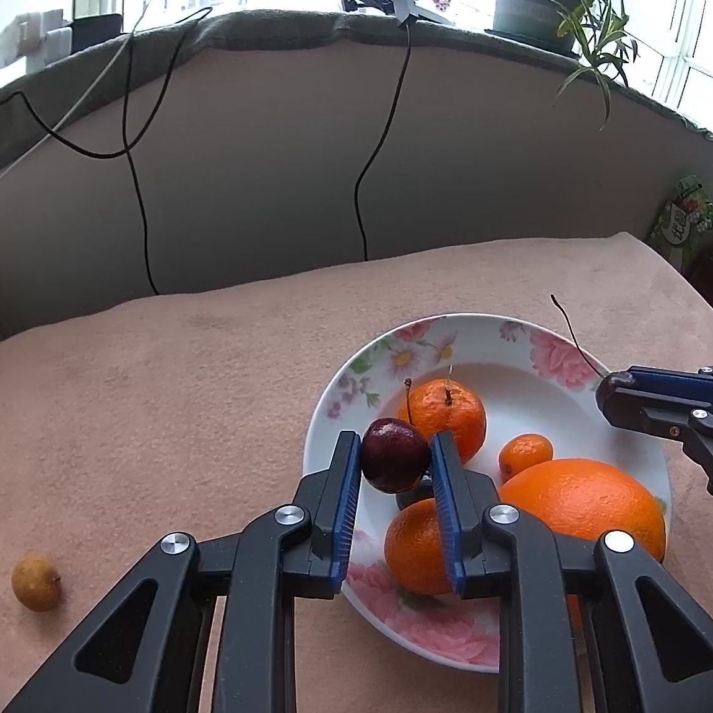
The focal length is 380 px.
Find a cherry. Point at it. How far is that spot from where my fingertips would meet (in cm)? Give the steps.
Where the fingertips would meet: pixel (395, 445), depth ≈ 13.1 cm
Cherry: pixel (394, 455), depth ≈ 11.0 cm
Ahead = object depth − fingertip depth = 11.0 − 13.1 = -2.1 cm
Right of the fingertips ≈ 0.0 cm
Down from the fingertips ≈ -0.2 cm
Distance = √(ahead² + right² + down²) = √((-2.1)² + 0.0² + (-0.2)²) = 2.1 cm
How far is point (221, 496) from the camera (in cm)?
15.6
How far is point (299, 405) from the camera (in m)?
0.197
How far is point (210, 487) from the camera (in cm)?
15.7
